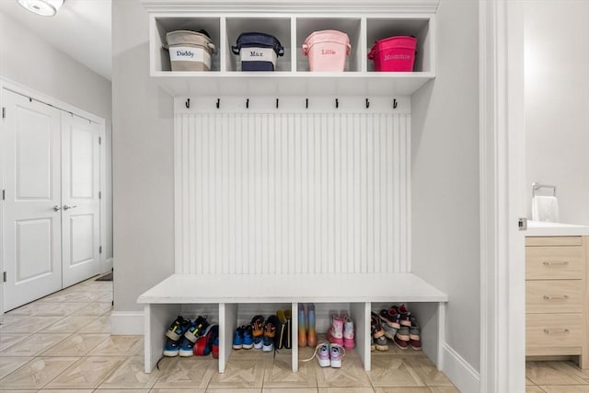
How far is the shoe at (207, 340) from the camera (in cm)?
192.8
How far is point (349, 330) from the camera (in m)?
1.970
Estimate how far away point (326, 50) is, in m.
1.831
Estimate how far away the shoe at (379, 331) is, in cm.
197.9
